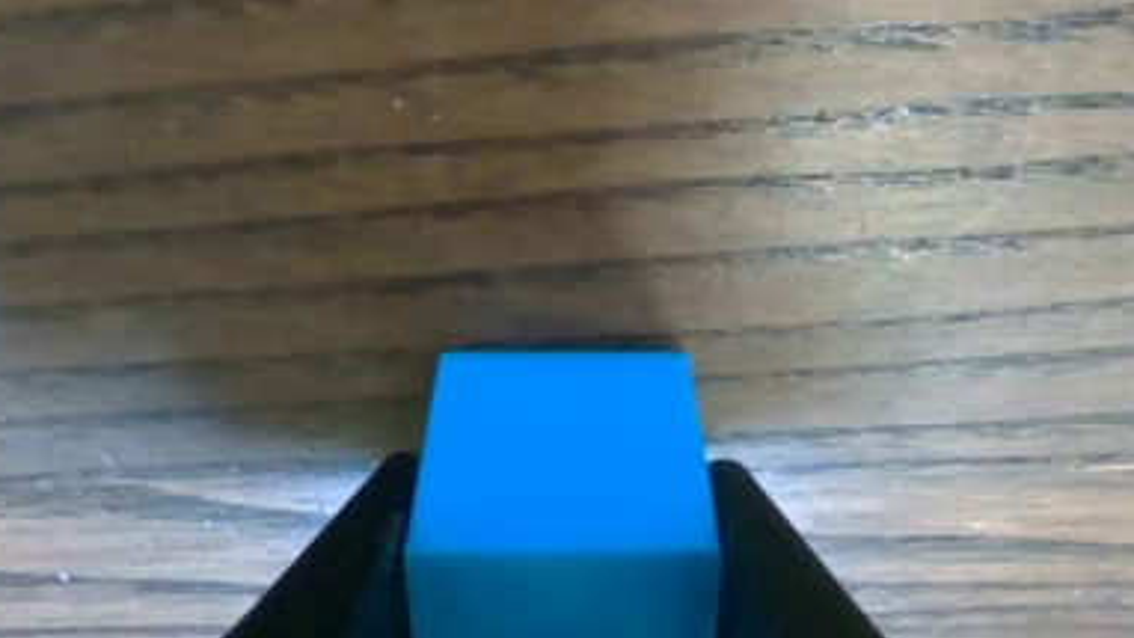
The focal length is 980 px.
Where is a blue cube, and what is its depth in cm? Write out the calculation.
Location: (559, 544)
Edge pixels: (408, 543), (716, 543)
Size in the image = 716 - 408 = 308 px
Real size ≈ 2.5 cm
Distance from the camera = focal length * real size / size in the image = 980 * 2.5 / 308 = 8.0 cm
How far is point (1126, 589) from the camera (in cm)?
12.4
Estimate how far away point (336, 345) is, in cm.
10.1
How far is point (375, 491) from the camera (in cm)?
8.4
